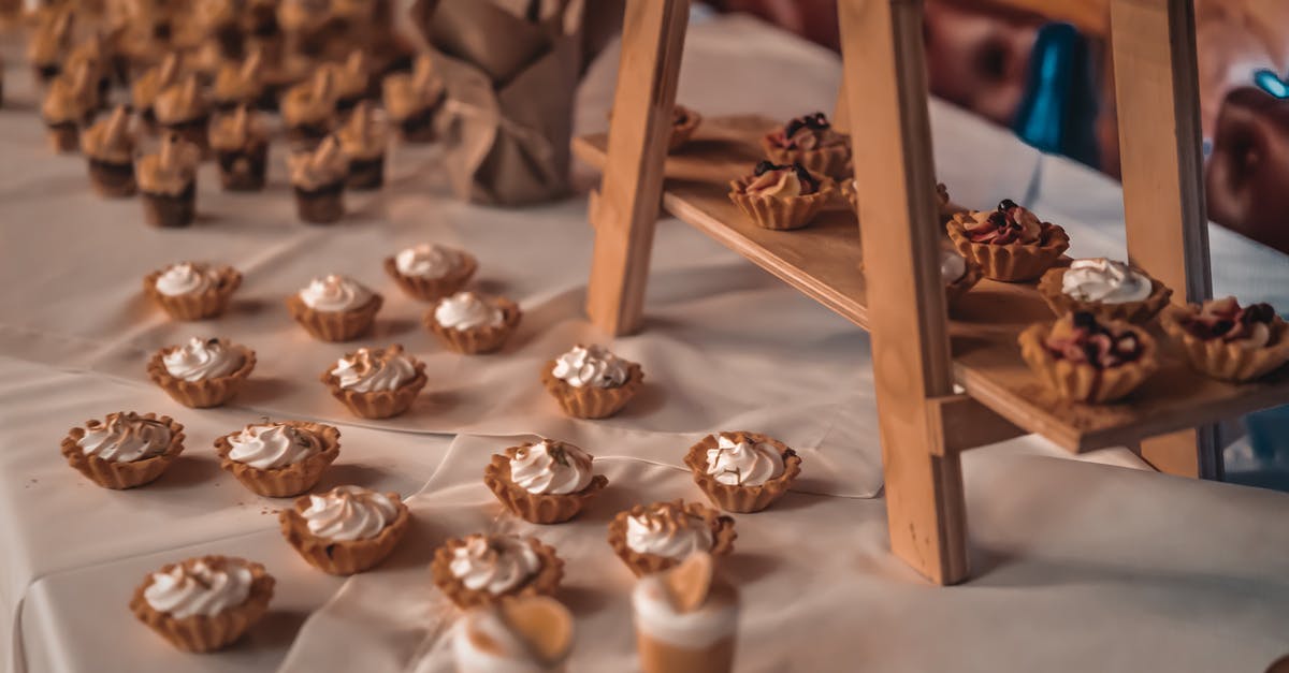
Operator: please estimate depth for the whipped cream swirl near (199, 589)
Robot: approximately 78.5 cm
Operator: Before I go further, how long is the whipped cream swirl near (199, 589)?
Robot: approximately 4.6 cm
